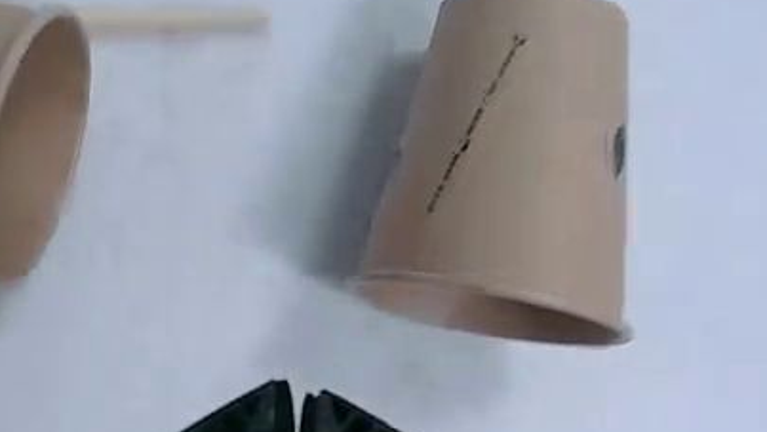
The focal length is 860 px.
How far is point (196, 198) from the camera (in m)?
0.255
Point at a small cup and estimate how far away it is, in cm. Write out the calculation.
Position in the image: (505, 164)
Edges: (396, 161), (627, 161)
Apparent size = 627 - 396 = 231 px
Physical size ≈ 5.7 cm
Depth = focal length · physical size / apparent size = 860 · 5.7 / 231 = 21.2 cm
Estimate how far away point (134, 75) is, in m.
0.252
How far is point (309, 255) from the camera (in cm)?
26.0
